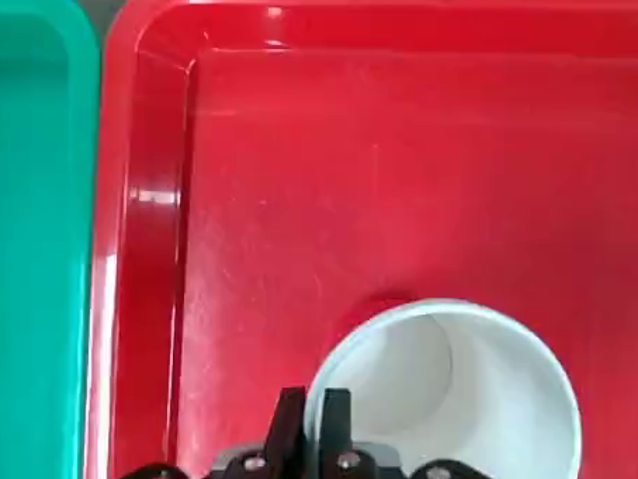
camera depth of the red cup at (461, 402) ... 18cm
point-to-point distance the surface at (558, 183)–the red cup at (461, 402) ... 10cm
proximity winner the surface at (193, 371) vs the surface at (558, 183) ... The surface at (558, 183)
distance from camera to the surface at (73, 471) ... 23cm
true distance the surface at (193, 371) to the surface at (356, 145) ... 13cm
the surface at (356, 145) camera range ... 23cm
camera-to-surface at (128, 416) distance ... 24cm
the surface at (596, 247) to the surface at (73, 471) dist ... 24cm
